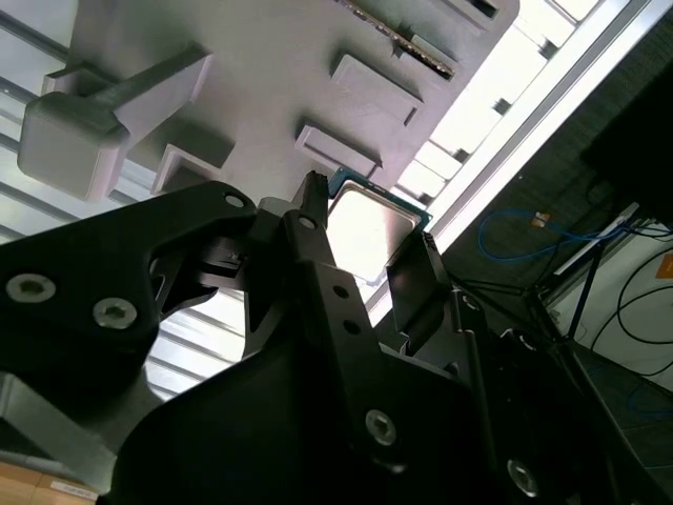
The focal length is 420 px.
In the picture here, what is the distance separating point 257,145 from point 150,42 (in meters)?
0.085

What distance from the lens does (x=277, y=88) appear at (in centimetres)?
25.7

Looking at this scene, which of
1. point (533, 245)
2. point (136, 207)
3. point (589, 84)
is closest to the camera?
point (136, 207)

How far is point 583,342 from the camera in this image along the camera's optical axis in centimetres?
139.2

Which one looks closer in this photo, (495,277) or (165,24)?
(165,24)

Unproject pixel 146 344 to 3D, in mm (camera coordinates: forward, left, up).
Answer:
(65, 30, -15)

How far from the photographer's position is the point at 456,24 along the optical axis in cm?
23.6

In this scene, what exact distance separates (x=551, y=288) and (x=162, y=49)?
1.285 metres

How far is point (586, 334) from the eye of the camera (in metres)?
1.368

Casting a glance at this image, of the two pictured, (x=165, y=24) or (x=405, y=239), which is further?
(x=165, y=24)

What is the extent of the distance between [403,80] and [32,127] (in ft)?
0.638

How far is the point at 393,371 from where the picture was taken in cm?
8.2

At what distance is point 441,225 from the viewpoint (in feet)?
1.044

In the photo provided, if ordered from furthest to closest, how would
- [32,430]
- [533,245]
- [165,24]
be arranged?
[533,245] > [165,24] > [32,430]

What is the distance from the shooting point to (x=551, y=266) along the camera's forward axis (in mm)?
1392

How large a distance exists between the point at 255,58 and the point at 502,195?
45.44 inches

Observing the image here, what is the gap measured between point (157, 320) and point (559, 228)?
145.1cm

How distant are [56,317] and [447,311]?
9.3 centimetres

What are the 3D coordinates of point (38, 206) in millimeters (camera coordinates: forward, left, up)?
(314, 227, 33)

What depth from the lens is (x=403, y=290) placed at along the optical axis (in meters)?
0.141

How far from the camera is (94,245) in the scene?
75 mm

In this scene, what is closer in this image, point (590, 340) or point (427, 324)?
point (427, 324)

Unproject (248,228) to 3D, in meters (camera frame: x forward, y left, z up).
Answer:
(0.107, 0.023, 0.005)
